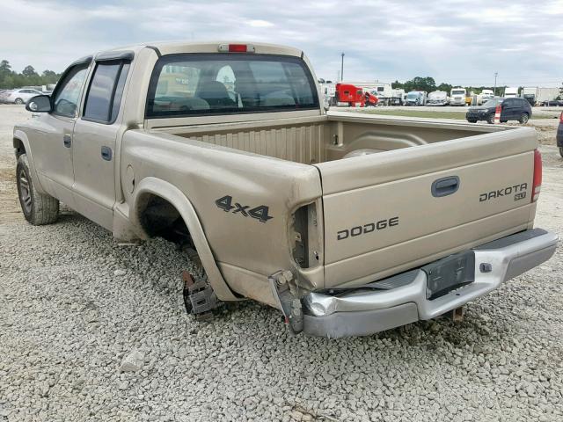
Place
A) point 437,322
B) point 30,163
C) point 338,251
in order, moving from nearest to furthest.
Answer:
point 338,251 < point 437,322 < point 30,163

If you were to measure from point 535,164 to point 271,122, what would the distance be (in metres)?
2.15

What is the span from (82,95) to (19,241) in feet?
6.01

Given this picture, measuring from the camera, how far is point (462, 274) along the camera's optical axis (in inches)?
120

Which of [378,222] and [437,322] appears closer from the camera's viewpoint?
[378,222]

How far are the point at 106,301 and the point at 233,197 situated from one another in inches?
74.9

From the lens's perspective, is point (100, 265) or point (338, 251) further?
point (100, 265)

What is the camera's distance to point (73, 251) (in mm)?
5238

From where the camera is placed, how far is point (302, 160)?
4.98 meters

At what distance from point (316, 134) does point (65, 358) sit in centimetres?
292

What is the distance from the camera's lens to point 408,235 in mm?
2875

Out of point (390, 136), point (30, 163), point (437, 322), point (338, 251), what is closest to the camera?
point (338, 251)

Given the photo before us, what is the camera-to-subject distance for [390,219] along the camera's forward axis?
109 inches

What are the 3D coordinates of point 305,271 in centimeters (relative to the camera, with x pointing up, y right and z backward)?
(-29, 12, -259)

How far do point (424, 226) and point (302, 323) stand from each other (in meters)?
0.90

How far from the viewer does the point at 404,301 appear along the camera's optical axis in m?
2.68

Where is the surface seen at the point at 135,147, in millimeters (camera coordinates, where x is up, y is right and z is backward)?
(444, -1020, -3736)

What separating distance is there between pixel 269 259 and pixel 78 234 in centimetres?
376

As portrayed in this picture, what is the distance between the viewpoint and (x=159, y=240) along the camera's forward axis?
17.7ft

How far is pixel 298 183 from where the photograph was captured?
246 cm

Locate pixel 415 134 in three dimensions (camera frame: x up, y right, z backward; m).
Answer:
(0.63, 1.09, -4.37)

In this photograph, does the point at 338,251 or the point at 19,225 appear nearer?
the point at 338,251

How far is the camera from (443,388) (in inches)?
119
